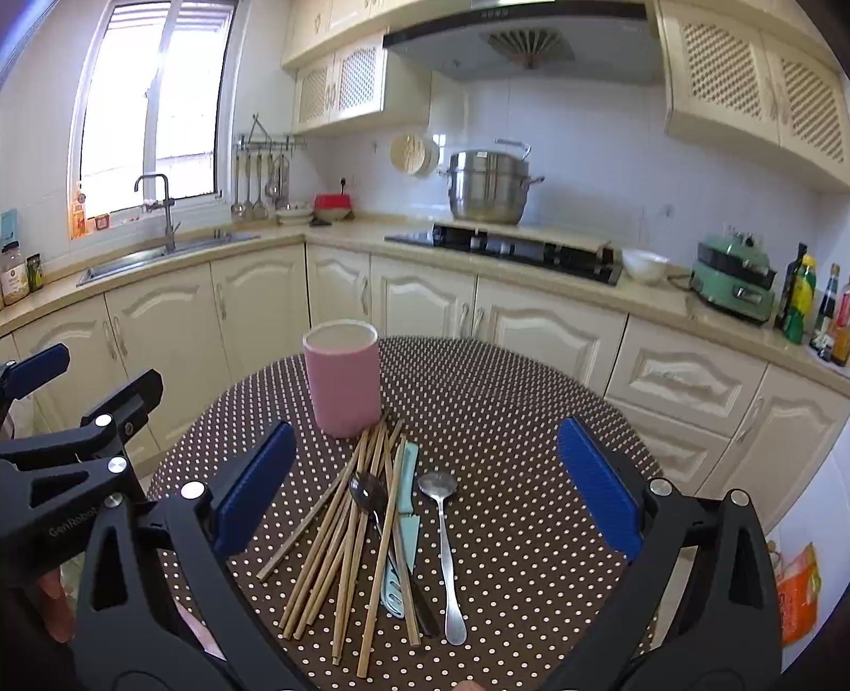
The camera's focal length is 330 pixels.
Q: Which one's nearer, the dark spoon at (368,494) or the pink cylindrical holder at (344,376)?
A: Going with the dark spoon.
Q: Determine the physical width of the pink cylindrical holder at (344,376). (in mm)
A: Around 77 millimetres, I'd say.
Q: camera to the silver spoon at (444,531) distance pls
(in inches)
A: Roughly 9.4 inches from the viewpoint.
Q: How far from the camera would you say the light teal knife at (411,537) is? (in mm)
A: About 233 millimetres from the camera.
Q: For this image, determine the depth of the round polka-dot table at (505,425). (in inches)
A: The round polka-dot table at (505,425) sits about 15.1 inches away.
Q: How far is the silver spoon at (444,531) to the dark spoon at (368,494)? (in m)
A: Somewhere around 0.073 metres.
